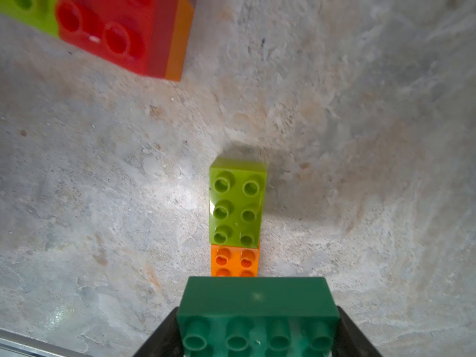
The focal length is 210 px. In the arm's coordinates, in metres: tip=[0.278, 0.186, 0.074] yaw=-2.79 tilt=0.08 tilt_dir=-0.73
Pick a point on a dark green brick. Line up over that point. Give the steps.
Dark green brick: at (256, 297)
Spot straight below the gripper: (254, 316)
Error right in the picture ≈ 0.001 m
Error up in the picture ≈ 0.018 m
Picture right, in the arm's axes = (cos(yaw), sin(yaw)) = (cos(-2.79), sin(-2.79)) = (-0.939, -0.344)
Picture up, in the arm's axes = (-sin(yaw), cos(yaw)) = (0.344, -0.939)
Move = error right * picture right + error up * picture up = 0.001 * (-0.939, -0.344) + 0.018 * (0.344, -0.939) = (0.005, -0.017) m
Target = tip + move = (0.278, 0.186) + (0.005, -0.017) = (0.283, 0.169) m
Length of the move = sqrt(0.005^2 + (-0.017)^2) = 0.018 m
Lined up to begin with (within 0.02 m)? 0.018 < 0.02, so yes
